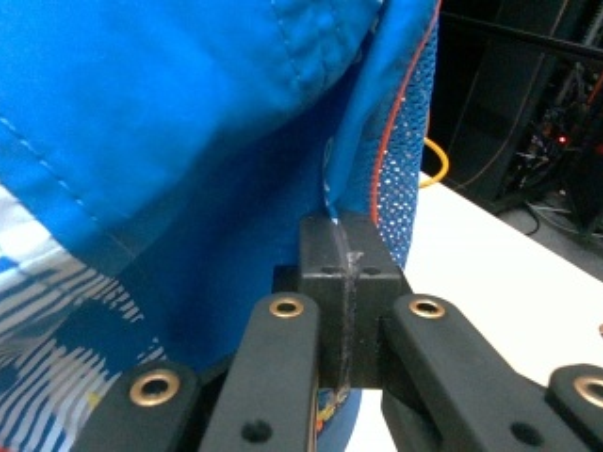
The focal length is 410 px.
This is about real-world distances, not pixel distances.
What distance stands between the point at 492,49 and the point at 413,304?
1573mm

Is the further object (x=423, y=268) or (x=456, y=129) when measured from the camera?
(x=456, y=129)

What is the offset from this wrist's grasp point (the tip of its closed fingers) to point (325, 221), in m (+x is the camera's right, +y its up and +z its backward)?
(0.001, 0.008, -0.009)

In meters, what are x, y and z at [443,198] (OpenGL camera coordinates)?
(0.231, 0.044, -0.670)

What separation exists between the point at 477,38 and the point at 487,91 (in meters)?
0.191

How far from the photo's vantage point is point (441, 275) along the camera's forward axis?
500mm

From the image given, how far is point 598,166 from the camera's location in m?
1.671

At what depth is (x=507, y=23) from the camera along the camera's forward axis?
125.8 centimetres

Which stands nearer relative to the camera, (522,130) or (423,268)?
(423,268)

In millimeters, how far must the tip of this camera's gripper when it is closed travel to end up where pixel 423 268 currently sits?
424

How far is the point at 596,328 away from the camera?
0.460 m

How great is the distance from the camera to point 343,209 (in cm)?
13.5

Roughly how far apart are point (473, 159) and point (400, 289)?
5.513ft

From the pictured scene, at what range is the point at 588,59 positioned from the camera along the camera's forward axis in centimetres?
101.6

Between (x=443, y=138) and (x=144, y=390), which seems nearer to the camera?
(x=144, y=390)

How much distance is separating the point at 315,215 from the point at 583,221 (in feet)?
6.256

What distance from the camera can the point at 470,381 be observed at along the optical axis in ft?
0.183

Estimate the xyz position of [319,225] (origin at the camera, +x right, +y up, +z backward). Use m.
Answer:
(0.005, 0.000, -0.117)

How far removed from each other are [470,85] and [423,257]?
3.780ft

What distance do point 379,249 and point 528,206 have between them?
2.182m

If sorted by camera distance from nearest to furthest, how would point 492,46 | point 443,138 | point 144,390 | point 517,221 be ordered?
1. point 144,390
2. point 492,46
3. point 443,138
4. point 517,221

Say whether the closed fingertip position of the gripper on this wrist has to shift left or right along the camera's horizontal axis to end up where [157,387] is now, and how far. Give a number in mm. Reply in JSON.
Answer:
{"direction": "left", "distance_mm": 27}

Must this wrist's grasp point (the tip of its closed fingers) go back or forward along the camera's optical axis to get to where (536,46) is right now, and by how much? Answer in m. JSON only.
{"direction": "forward", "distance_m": 1.010}

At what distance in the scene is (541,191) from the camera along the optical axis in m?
1.945

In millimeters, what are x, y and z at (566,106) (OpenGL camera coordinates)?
(1157, 524, -1807)

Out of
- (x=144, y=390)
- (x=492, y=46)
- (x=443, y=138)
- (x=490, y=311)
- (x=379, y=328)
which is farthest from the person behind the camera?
(x=443, y=138)

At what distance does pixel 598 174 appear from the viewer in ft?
5.429
